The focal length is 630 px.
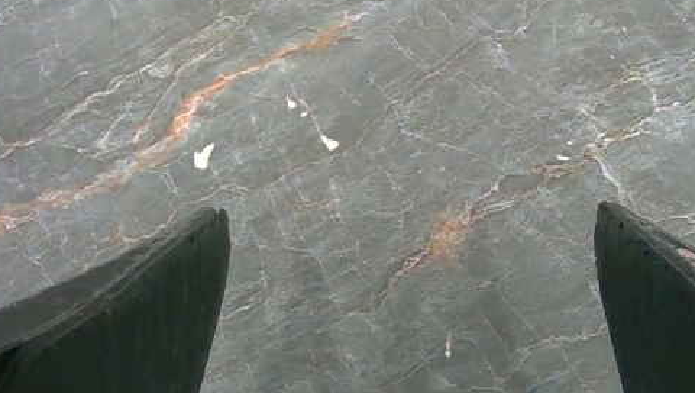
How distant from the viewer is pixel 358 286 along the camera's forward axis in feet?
0.690

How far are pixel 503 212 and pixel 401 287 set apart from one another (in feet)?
0.143

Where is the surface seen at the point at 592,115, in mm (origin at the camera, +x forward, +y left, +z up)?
(224, -92, 30)

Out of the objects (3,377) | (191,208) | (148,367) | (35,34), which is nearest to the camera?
(3,377)

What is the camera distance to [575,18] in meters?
0.244

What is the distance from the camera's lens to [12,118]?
0.261 metres

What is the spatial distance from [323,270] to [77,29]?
157 mm

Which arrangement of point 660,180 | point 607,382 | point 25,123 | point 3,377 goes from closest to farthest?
point 3,377, point 607,382, point 660,180, point 25,123

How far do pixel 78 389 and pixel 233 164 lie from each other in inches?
6.02

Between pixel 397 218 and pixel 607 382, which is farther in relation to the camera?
pixel 397 218

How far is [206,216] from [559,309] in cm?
11.8

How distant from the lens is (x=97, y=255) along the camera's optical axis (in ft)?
0.752

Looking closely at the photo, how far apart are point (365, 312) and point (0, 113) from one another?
0.169m

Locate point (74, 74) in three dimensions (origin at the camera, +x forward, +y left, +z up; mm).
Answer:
(266, 111, 50)

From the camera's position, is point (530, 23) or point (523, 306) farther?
point (530, 23)

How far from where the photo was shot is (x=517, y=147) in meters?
0.223

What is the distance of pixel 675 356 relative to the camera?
10.0cm

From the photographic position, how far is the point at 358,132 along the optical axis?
23.5cm

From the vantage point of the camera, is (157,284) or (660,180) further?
(660,180)

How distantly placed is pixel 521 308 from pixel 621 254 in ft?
0.256

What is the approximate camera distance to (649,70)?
22.9 cm

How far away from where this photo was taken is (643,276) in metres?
0.112

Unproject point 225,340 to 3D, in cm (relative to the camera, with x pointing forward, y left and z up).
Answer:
(20.9, 3.8, -4.5)
